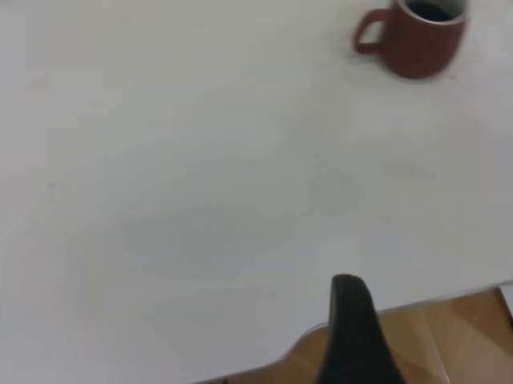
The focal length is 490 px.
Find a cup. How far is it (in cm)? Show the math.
Location: (418, 44)
Opposite edges: (353, 39), (460, 39)
Apparent size = 460 − 353 = 107 px
Actual size ≈ 11.3 cm
Depth = focal length × actual size ÷ apparent size = 490 × 11.3 ÷ 107 = 51.7 cm
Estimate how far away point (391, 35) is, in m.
0.54
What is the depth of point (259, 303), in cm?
46.5
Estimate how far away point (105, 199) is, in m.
0.51
